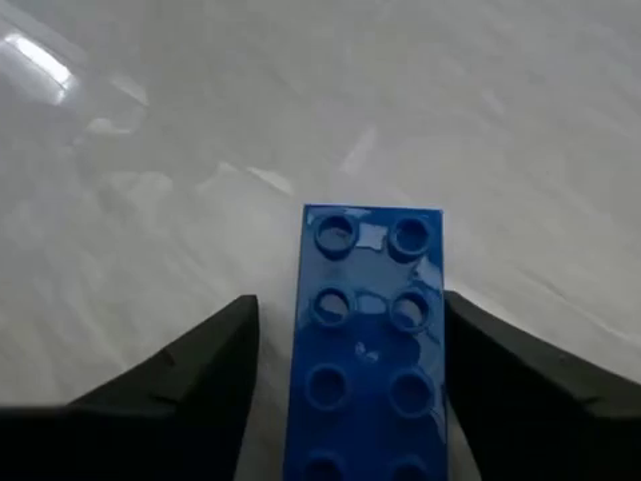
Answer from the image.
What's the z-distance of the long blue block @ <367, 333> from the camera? ~8.6 cm.
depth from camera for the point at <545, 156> ~12.1 cm.
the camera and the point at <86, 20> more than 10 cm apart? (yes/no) Yes.
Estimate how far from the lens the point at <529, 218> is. ~11.6 cm.
